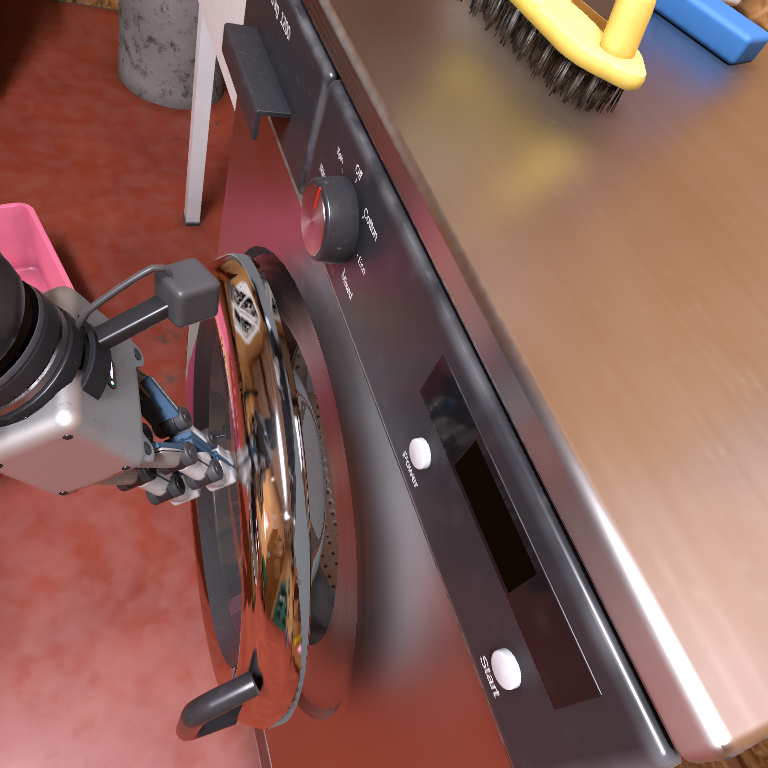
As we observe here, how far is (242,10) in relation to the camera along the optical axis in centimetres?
72.3

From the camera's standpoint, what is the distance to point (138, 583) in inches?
36.93

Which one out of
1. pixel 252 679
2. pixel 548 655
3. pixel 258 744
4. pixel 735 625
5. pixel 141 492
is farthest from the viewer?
pixel 141 492

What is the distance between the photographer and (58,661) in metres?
0.848

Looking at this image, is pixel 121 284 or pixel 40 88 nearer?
pixel 121 284

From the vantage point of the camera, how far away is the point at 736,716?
176 mm

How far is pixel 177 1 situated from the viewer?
1.450 metres

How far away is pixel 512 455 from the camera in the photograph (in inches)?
9.53

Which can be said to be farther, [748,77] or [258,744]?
[258,744]

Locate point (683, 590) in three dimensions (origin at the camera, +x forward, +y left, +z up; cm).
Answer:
(19.7, -9.8, -6.7)

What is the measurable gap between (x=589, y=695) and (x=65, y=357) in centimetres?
25.2

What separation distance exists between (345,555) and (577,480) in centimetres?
28.8

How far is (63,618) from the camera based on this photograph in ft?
2.888

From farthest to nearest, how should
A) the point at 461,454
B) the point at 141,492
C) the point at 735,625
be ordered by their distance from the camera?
the point at 141,492 > the point at 461,454 > the point at 735,625

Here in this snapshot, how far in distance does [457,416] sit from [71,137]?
1566mm

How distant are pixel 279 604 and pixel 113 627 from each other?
2.039 feet

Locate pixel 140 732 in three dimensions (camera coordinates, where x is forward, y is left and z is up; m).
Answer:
(0.830, 0.335, -0.480)

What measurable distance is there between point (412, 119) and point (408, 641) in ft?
0.964

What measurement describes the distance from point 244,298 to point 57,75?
1.547 metres

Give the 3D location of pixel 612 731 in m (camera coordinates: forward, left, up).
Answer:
(0.205, -0.078, -0.118)

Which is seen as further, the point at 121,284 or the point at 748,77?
the point at 748,77

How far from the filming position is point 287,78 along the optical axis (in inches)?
17.28

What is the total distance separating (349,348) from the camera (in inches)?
15.47
